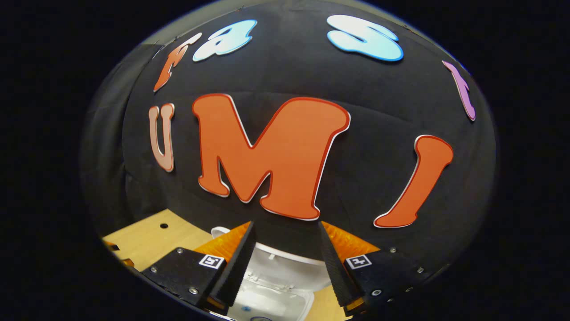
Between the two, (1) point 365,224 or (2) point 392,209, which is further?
(1) point 365,224

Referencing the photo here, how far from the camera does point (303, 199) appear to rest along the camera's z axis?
30.0 centimetres

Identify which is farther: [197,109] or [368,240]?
[368,240]

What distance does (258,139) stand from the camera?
0.27 meters

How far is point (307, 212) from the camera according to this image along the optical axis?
0.31 m

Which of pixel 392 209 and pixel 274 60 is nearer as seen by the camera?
pixel 274 60

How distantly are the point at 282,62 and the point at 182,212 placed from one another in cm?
80.8

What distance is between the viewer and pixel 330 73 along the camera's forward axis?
198 mm

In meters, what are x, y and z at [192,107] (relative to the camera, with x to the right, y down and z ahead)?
(-0.241, -0.168, 0.279)

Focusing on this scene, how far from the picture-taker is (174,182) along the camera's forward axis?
44.6cm

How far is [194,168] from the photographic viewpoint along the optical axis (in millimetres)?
360

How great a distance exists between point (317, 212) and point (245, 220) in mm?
220

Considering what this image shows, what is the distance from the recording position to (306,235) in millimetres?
353

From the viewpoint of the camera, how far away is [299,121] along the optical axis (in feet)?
0.79

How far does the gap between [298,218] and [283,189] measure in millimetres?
100

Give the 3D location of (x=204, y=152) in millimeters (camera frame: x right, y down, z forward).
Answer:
(-206, -37, 318)

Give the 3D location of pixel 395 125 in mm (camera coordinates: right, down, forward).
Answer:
(206, -85, 198)

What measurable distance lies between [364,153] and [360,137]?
0.119 ft

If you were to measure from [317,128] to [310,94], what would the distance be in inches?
2.77

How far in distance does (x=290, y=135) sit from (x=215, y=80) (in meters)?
0.24

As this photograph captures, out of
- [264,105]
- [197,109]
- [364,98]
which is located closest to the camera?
[364,98]

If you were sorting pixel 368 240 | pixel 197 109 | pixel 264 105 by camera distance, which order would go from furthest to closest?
pixel 368 240
pixel 197 109
pixel 264 105

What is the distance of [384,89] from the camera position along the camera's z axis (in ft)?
0.59
